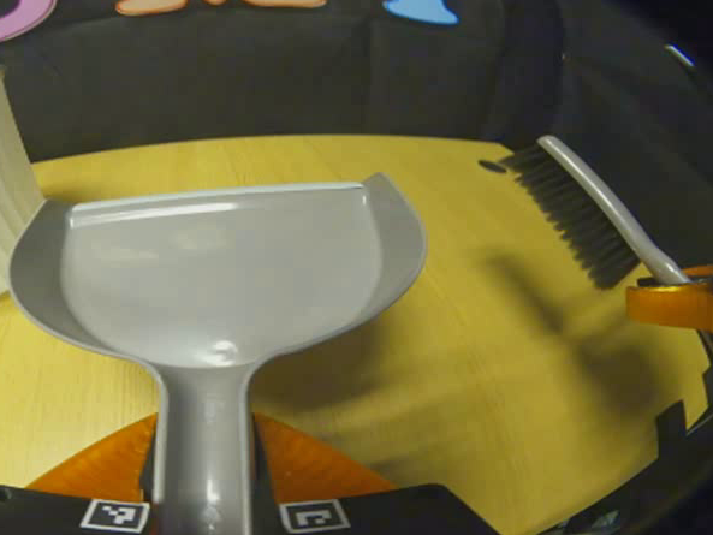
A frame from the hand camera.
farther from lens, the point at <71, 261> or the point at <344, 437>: point at <344, 437>
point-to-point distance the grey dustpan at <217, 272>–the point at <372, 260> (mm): 80
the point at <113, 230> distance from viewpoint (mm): 184
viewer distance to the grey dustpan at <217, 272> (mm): 183
